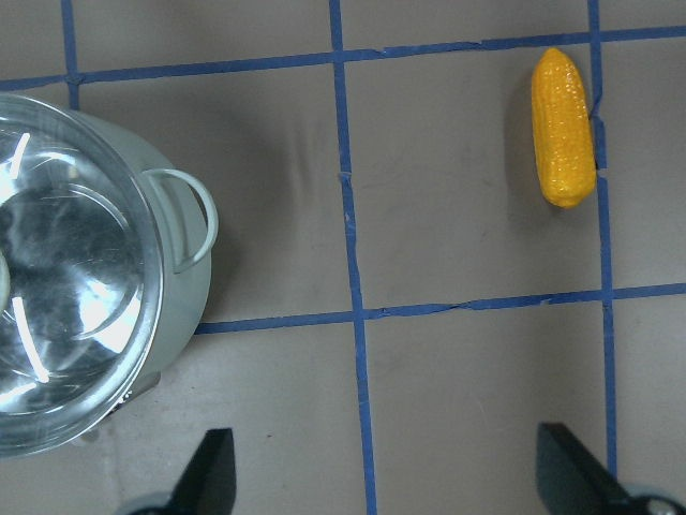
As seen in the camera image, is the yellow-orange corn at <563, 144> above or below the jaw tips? The yellow-orange corn at <563, 144> appears above the jaw tips in the camera image.
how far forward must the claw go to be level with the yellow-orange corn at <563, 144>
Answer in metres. Approximately 0.276 metres.
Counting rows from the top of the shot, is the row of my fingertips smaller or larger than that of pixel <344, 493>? The row number is smaller for the fingertips.
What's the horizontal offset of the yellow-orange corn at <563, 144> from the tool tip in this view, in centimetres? Something like 17.4 centimetres to the right.
